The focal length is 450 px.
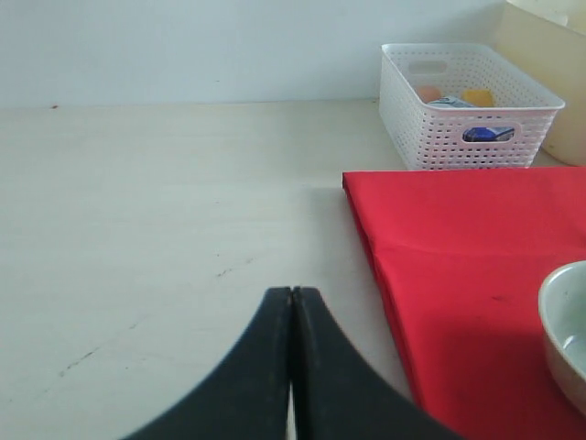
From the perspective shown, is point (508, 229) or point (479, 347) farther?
point (508, 229)

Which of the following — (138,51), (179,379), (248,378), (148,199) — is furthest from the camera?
(138,51)

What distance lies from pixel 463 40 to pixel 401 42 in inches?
3.67

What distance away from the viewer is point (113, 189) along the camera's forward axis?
0.482 m

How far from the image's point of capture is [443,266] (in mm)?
371

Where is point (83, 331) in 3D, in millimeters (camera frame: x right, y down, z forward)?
(-151, 96, 331)

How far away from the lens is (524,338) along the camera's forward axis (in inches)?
12.39

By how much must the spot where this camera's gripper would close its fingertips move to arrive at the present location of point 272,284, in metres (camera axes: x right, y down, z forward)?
(-0.017, 0.038, 0.250)

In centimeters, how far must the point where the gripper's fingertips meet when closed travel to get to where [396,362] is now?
21.9

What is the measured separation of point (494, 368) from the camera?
11.61 inches

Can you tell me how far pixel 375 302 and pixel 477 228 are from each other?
12.9cm

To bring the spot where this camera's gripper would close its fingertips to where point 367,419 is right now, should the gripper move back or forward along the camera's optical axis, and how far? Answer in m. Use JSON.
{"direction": "back", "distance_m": 0.057}

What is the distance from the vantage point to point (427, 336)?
1.022ft

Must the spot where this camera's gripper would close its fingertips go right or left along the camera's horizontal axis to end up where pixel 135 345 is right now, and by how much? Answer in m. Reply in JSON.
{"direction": "left", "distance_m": 0.112}

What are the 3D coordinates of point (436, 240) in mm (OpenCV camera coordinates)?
(127, 36, 396)

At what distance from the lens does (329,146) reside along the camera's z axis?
22.43 inches

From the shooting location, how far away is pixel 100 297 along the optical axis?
1.173 feet

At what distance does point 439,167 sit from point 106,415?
0.388 m

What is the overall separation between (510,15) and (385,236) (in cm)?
40.5

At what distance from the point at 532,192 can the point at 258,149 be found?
1.000 ft

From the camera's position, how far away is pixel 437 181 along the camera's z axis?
0.463 meters

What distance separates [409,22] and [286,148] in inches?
10.42

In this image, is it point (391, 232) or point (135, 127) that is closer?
point (391, 232)

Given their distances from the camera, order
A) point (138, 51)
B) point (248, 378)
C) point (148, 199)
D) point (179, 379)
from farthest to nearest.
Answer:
point (138, 51)
point (148, 199)
point (179, 379)
point (248, 378)

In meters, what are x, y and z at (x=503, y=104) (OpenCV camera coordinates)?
(0.265, -0.119, 0.570)

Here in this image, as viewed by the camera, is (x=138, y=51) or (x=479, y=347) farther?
(x=138, y=51)

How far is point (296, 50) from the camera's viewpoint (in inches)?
25.32
